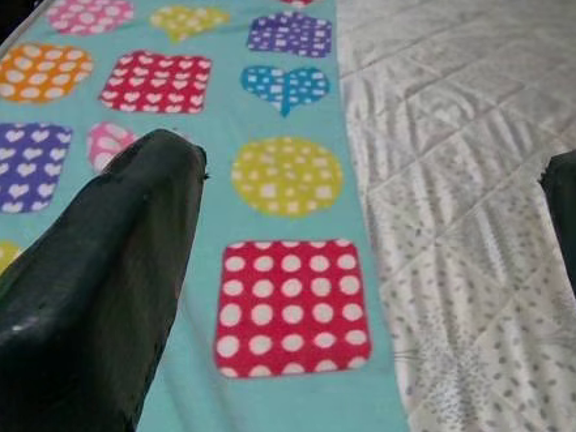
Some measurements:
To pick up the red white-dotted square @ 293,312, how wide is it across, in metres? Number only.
0.132
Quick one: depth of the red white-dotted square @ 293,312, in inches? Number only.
18.8
